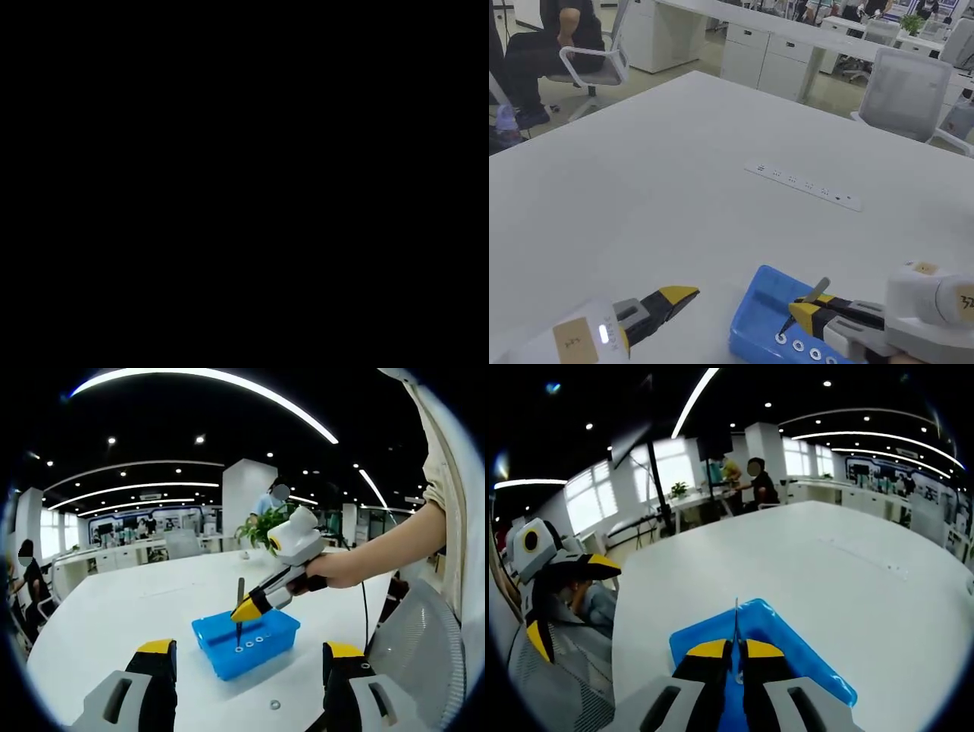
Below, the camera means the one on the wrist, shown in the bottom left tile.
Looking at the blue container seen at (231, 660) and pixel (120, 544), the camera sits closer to the blue container seen at (231, 660).
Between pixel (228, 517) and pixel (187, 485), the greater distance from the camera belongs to pixel (187, 485).
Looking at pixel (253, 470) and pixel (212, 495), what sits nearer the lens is pixel (253, 470).
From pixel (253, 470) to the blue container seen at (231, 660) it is 3.71 m.
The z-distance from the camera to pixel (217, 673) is 0.20 m.
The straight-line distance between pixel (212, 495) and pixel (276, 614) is 5.46 m.
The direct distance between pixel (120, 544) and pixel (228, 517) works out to 3.84 m.
